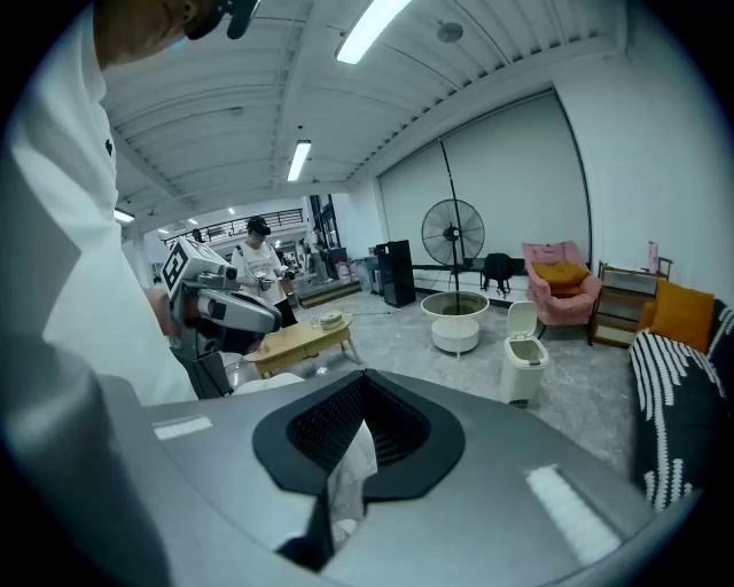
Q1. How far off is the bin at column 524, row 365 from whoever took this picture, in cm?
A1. 66.3 centimeters

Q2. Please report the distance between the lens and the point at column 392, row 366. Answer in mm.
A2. 1475 millimeters

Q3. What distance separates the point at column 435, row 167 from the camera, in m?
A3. 2.380 meters

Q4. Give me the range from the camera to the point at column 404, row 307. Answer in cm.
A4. 271.5 centimeters

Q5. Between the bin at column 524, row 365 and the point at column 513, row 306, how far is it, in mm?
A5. 338 millimeters

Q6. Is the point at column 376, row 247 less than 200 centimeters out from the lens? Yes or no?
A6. No

